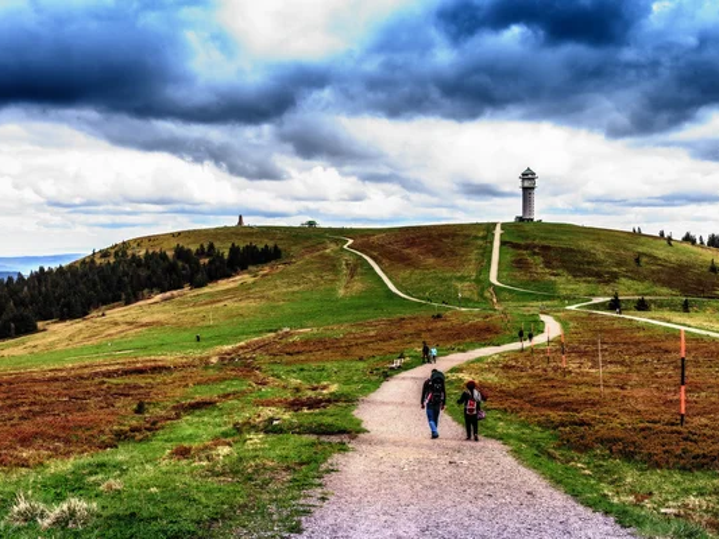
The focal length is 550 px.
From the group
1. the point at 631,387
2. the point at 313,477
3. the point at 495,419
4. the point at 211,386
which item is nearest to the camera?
the point at 313,477

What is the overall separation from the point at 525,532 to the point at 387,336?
55.5 meters

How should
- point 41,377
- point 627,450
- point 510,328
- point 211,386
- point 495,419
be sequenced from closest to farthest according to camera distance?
1. point 627,450
2. point 495,419
3. point 211,386
4. point 41,377
5. point 510,328

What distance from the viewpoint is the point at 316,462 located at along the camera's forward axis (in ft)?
66.1

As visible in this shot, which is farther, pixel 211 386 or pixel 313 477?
pixel 211 386

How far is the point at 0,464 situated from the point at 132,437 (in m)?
5.85

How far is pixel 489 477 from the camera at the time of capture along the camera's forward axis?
18604mm

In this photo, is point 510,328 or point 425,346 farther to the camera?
point 510,328

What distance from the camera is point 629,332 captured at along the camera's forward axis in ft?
213

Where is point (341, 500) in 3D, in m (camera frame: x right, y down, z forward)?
(-0.51, 6.66, 15.92)

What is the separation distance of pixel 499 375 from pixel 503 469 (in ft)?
77.5

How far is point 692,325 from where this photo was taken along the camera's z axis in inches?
2823

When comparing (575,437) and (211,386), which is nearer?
(575,437)

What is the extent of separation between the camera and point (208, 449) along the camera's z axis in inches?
874

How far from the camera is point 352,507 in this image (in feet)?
50.3

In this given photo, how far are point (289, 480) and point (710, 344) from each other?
170 feet

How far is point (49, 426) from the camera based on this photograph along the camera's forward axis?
27.9 meters

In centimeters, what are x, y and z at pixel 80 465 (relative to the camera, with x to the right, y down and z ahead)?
(-1002, 706, 1991)

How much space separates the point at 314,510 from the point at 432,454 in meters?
7.58

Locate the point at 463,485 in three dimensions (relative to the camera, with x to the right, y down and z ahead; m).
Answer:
(3.31, 6.91, 17.62)

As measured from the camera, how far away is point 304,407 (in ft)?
106

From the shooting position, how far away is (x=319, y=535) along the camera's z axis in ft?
43.2

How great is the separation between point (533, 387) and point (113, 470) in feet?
87.1
